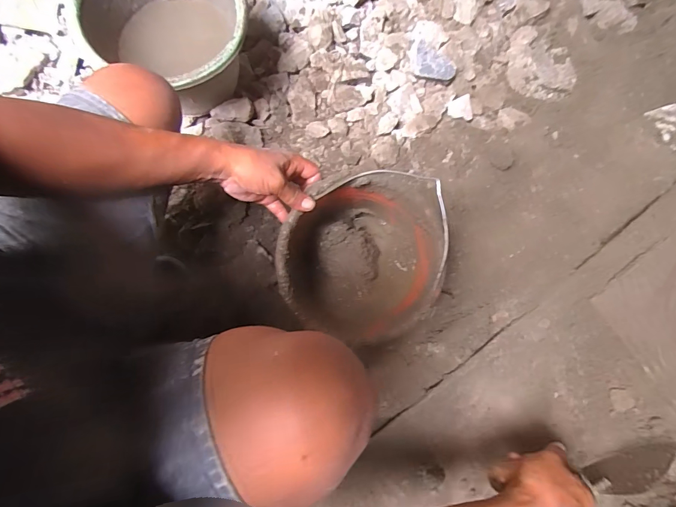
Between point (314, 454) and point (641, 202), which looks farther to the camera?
point (641, 202)

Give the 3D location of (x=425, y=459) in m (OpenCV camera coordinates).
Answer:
(0.137, 0.324, 0.586)

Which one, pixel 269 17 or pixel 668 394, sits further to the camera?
pixel 269 17

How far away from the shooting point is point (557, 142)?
0.780 meters

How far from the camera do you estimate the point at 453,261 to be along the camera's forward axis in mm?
689

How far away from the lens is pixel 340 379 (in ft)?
0.889

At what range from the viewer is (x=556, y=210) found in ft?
2.362

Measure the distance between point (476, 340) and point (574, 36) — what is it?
2.576 ft

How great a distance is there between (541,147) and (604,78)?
265 millimetres

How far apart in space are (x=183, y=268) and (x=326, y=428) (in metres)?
0.521

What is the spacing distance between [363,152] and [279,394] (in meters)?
0.616

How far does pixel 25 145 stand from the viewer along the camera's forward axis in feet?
1.160

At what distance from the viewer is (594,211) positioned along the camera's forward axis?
0.720 m

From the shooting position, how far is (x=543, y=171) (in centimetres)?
75.2

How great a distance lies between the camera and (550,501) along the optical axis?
0.410m

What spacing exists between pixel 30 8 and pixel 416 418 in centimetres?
117.5

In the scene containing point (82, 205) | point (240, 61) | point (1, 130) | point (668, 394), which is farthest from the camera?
point (240, 61)

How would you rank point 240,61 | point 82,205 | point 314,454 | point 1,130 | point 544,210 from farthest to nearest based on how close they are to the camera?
point 240,61 → point 544,210 → point 82,205 → point 1,130 → point 314,454

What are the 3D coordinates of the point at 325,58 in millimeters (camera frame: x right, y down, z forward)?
(-28, -440, 842)

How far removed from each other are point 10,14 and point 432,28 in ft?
3.114

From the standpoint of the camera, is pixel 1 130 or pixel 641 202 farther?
pixel 641 202

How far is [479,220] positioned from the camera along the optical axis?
28.24 inches

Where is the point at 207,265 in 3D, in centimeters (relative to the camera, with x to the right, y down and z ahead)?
(-24.3, 2.2, 69.4)
